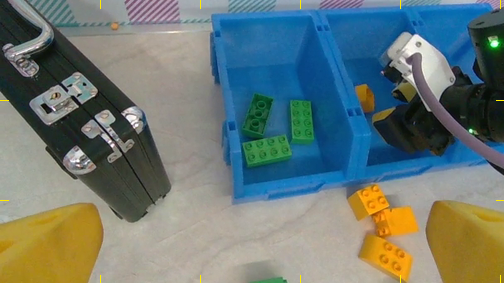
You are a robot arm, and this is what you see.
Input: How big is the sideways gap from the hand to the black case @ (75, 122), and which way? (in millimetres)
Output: left 133mm
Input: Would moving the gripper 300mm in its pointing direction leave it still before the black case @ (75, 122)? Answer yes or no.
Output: no
